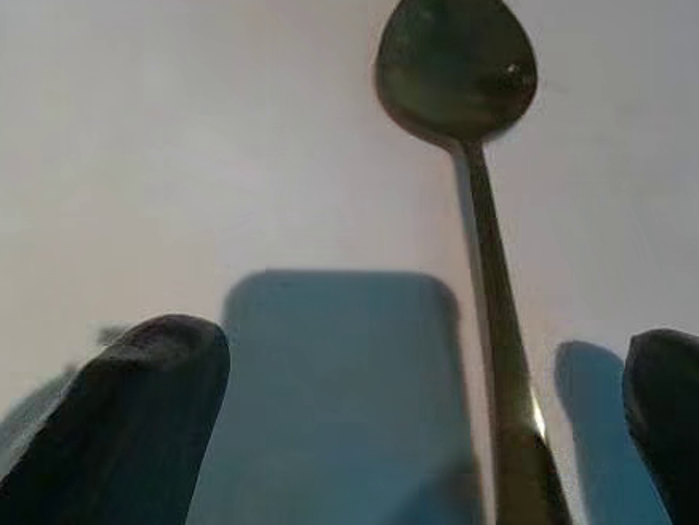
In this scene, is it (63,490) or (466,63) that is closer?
(63,490)

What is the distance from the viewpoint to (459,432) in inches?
4.90

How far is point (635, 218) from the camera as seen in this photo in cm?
15.3

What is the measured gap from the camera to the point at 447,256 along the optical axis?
5.91 inches

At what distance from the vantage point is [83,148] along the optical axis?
181 millimetres

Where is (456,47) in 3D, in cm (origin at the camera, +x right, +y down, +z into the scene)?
(2.9, -5.8, 17.8)

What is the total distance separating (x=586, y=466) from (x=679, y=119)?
103mm

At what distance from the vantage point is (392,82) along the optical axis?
0.579 feet

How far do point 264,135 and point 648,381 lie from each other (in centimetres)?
12.0

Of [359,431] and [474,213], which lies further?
[474,213]

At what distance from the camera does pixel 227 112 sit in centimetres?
18.3

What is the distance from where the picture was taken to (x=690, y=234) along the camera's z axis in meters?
0.149

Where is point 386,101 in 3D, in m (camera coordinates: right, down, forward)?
(0.010, -0.043, 0.176)

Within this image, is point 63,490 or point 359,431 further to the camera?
point 359,431

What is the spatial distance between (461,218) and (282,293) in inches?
1.83

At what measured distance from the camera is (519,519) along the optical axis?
0.096 meters

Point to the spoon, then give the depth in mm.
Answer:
(471, 151), 165 mm

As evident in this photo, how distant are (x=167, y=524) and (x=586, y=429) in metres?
0.081
